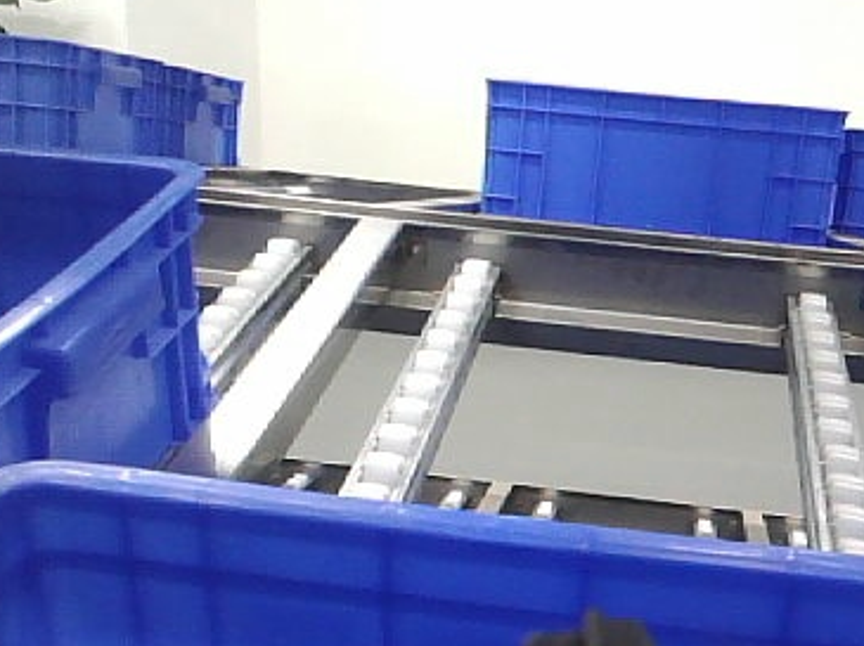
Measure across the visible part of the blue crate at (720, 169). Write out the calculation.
Actual size ≈ 37.6 cm
Edges: (487, 148), (836, 178)
Apparent size = √((836 - 487)² + (178 - 148)²) = 350 px
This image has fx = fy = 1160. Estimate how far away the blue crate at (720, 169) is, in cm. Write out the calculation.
Depth = focal length × actual size / apparent size = 1160 × 37.6 / 350 = 124.6 cm
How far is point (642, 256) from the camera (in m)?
0.976
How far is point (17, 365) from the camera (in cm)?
49.9
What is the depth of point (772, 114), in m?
1.229
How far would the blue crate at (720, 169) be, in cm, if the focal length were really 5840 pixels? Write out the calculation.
Depth = focal length × actual size / apparent size = 5840 × 37.6 / 350 = 627.4 cm
